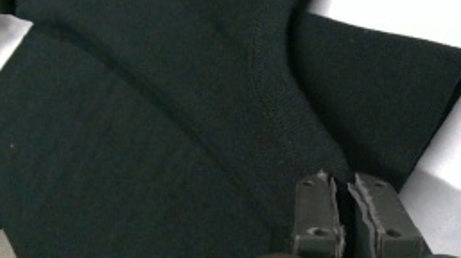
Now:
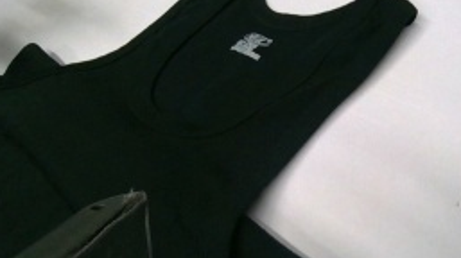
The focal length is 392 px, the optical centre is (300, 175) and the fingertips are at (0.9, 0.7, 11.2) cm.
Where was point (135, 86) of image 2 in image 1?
out of view
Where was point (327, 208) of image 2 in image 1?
out of view
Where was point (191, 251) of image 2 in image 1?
[241, 60]
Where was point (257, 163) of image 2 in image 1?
out of view
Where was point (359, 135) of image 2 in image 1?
out of view
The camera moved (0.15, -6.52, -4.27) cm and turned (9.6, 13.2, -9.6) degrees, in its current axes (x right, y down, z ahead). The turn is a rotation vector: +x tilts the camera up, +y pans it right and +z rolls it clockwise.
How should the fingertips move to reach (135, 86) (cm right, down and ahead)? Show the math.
In image 1: out of view, so can't triangulate
Estimated depth ≈ 30.7 cm
Right of the camera ≈ -13.1 cm
Down from the camera ≈ -7.0 cm
From the fingertips = (right, down, depth) - fingertips = (-13.1, -7.0, 30.7) - (0.9, 0.7, 11.2) = (-14.0, -7.7, 19.5) cm
Between the fingers? no
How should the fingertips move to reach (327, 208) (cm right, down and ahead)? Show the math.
In image 1: out of view, so can't triangulate
Estimated depth ≈ 21.4 cm
Right of the camera = (x - centre x) · depth / focal length = (327 - 300) · 21.4 / 392 = 1.5 cm
Down from the camera = (y - centre y) · depth / focal length = (208 - 175) · 21.4 / 392 = 1.8 cm
From the fingertips = (right, down, depth) - fingertips = (1.5, 1.8, 21.4) - (0.9, 0.7, 11.2) = (0.6, 1.1, 10.2) cm
Between the fingers? no
